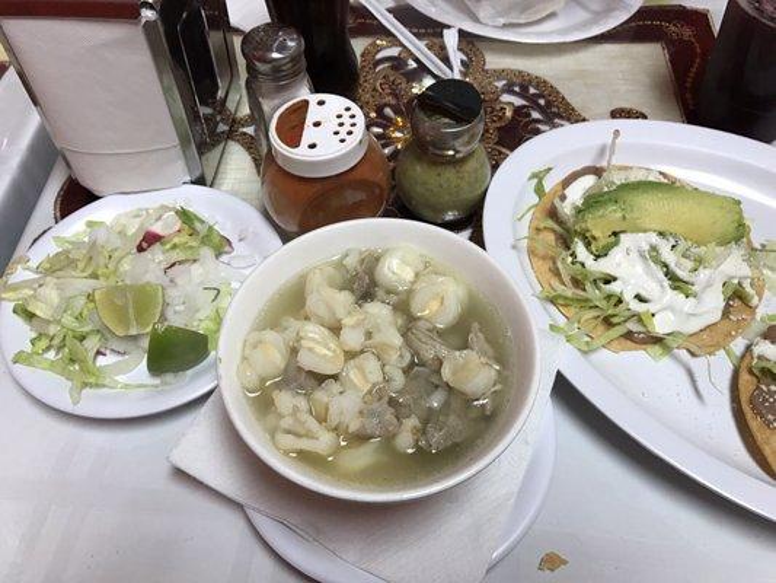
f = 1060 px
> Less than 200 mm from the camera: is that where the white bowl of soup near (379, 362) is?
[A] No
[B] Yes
A
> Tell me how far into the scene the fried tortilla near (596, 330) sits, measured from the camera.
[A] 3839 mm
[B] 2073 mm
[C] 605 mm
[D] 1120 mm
C
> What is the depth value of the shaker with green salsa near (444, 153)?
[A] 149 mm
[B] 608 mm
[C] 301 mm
B
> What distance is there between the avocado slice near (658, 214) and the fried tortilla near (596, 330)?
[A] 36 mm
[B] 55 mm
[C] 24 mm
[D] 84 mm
D
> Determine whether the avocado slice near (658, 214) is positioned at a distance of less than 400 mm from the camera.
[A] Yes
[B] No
B
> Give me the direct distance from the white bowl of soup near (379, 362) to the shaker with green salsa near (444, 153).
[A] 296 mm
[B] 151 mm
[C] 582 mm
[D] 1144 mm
B
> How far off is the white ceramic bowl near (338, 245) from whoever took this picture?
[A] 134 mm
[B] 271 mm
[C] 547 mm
C
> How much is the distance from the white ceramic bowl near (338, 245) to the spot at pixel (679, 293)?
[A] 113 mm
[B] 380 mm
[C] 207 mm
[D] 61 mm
C
